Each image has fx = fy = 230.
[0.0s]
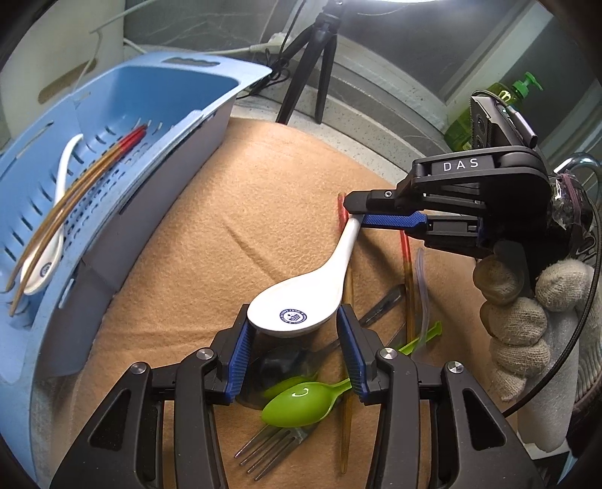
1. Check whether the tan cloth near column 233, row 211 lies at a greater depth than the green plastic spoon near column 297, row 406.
yes
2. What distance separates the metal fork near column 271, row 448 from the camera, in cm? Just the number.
9.4
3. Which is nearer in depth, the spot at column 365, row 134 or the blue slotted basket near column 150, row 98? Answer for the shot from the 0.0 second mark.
blue slotted basket near column 150, row 98
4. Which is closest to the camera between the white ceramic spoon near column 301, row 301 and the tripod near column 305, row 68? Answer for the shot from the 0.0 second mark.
white ceramic spoon
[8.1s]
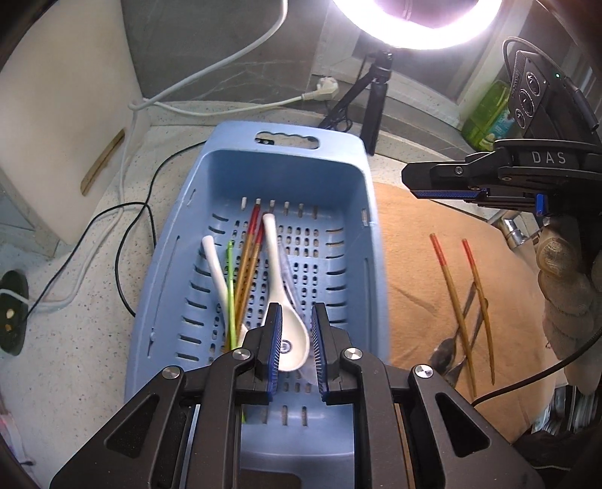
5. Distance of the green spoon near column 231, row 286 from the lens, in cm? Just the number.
20.6
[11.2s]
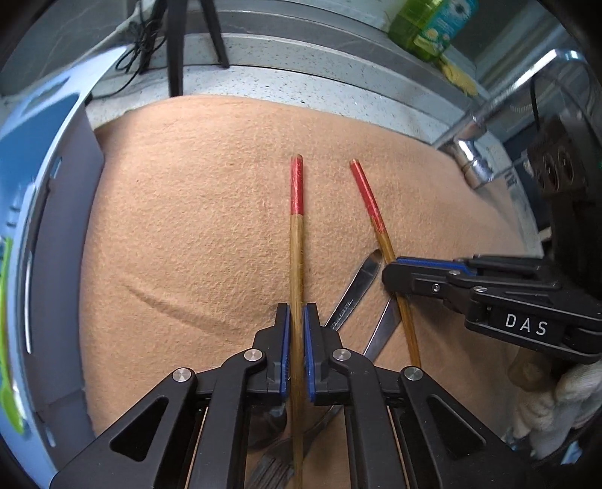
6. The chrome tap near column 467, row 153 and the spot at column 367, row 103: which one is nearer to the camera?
chrome tap near column 467, row 153
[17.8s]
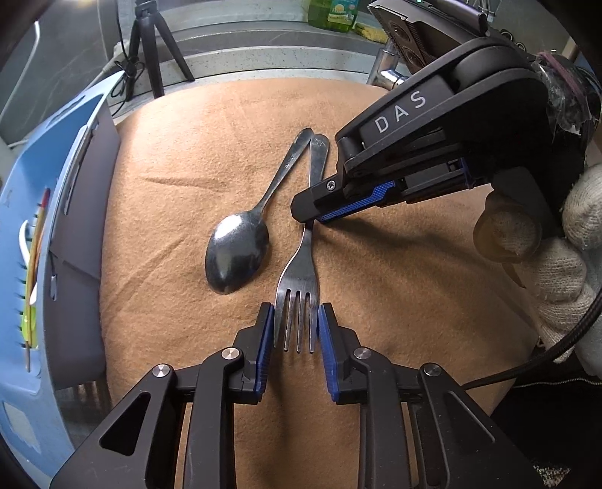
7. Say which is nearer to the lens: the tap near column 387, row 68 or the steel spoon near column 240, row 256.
steel spoon
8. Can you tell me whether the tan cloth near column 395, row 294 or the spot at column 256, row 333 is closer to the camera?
spot at column 256, row 333
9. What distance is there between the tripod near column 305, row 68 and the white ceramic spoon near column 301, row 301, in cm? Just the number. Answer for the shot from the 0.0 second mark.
27.6
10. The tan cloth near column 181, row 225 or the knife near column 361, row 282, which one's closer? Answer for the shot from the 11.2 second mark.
tan cloth
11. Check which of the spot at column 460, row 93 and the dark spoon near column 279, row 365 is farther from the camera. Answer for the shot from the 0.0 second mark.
spot at column 460, row 93
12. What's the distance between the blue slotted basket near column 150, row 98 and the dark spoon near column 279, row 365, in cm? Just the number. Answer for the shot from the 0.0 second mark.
27.9
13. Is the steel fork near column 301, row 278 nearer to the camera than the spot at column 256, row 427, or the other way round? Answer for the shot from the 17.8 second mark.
spot at column 256, row 427
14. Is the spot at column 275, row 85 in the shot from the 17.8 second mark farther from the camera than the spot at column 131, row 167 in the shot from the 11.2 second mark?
yes
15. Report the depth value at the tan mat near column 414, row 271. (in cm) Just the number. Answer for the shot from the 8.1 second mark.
23.9
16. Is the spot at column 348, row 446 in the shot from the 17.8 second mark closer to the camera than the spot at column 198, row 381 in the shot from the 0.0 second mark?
no
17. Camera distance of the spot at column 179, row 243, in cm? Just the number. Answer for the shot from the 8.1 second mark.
18.1
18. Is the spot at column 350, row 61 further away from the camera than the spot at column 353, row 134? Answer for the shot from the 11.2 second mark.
yes
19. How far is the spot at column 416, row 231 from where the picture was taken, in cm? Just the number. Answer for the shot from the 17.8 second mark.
16.1
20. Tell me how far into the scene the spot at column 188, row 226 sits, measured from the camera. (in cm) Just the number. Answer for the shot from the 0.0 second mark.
13.8
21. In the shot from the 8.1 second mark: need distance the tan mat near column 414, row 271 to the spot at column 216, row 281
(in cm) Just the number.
21.0
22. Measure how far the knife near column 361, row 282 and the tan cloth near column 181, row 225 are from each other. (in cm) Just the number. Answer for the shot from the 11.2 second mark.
11.3
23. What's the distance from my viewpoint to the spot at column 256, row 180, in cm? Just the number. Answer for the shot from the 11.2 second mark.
13.9
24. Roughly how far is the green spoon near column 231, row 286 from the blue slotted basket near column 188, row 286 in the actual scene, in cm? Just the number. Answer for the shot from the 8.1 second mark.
4.4
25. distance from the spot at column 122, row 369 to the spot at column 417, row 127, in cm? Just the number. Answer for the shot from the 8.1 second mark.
57.6
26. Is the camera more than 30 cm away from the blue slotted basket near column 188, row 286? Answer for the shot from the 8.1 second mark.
no
